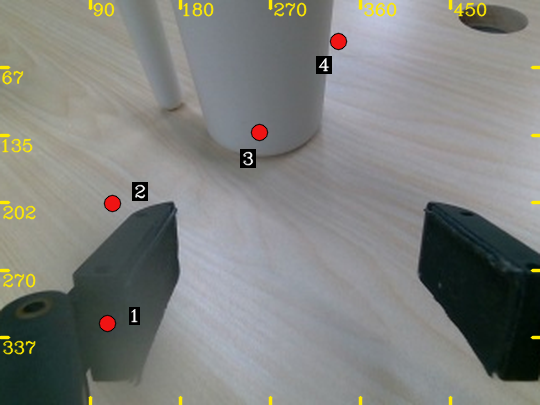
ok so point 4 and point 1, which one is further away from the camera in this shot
point 4
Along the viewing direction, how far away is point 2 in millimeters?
194
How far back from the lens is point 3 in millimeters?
190
